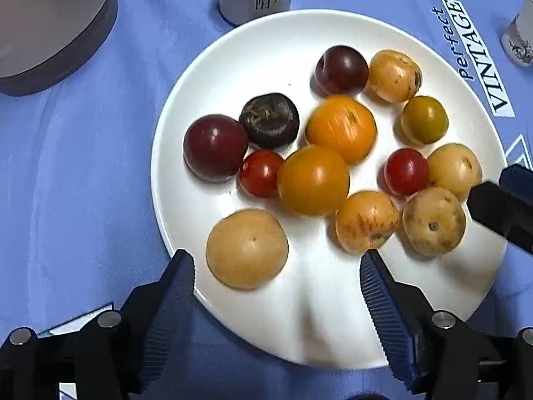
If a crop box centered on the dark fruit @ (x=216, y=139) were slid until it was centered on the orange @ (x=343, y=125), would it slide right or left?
right
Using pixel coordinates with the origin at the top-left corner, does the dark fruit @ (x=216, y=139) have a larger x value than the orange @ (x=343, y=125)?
no
